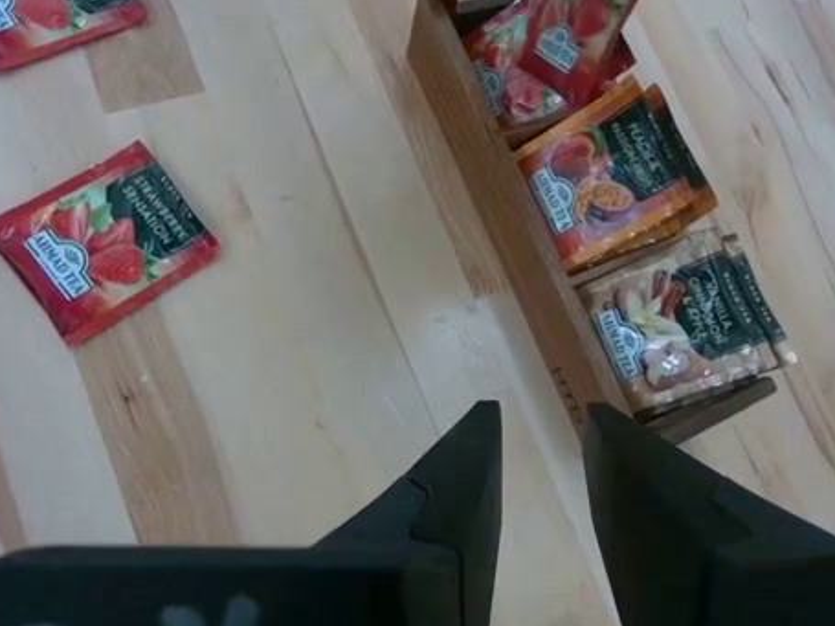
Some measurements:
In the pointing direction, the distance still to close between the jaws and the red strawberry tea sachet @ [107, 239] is 16.2 cm.
